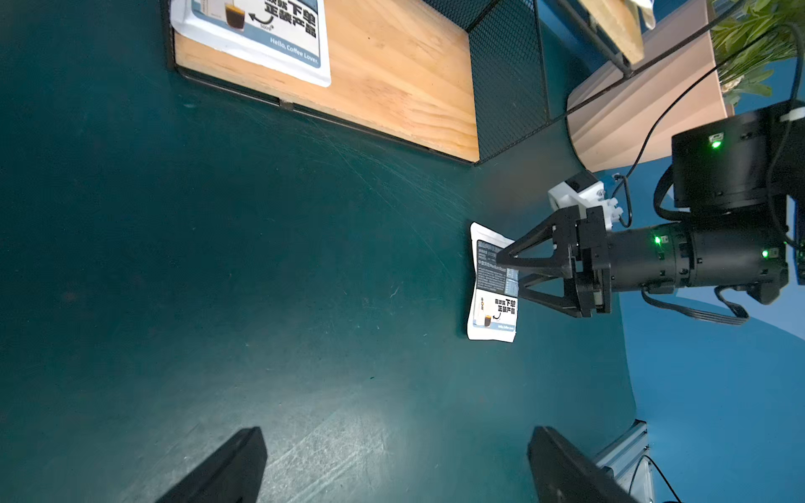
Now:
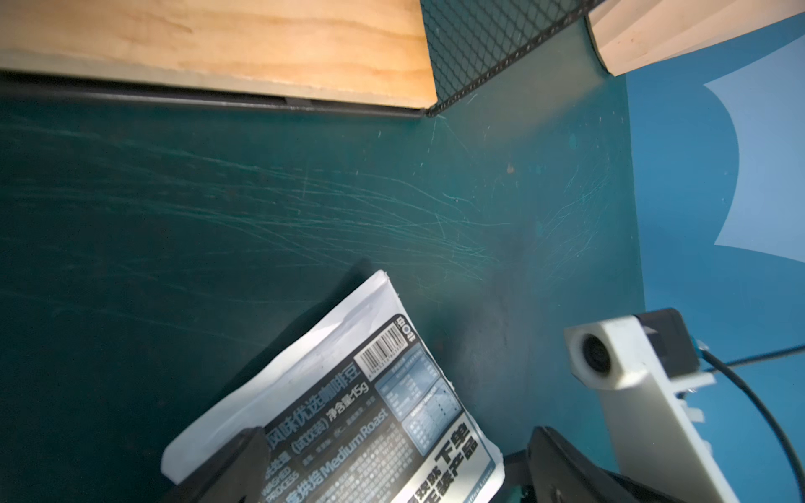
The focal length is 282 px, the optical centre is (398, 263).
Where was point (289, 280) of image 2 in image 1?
[420, 207]
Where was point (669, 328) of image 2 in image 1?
moved
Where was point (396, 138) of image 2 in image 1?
[461, 171]
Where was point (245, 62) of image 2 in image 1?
[423, 136]
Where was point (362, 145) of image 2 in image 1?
[448, 170]
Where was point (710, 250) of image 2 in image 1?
hidden
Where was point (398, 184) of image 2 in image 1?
[460, 189]
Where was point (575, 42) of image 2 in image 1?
[561, 149]
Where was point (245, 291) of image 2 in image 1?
[408, 204]
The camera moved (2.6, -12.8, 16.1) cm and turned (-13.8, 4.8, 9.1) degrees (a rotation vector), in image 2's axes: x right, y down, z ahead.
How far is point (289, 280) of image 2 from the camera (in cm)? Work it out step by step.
Same point in image 1: (420, 207)
Lens distortion: small
Without the rotation = (420, 207) rotated by (13.8, -4.8, -9.1) degrees = (382, 131)
Shift in y = 131 - 280 = -149 px
Pixels from centre = 131 - 263 = -132 px
Depth = (focal length × move down - pixels from centre × move ahead) / shift = (282 × (-12.8) - (-132) × 16.1) / (-149) = (-3609.6 - (-2125.2)) / (-149) = -1484.4 / (-149) = 10.0 cm
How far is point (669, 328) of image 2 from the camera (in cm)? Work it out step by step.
Same point in image 1: it moved, so can't triangulate
Depth ≈ 13.3 cm
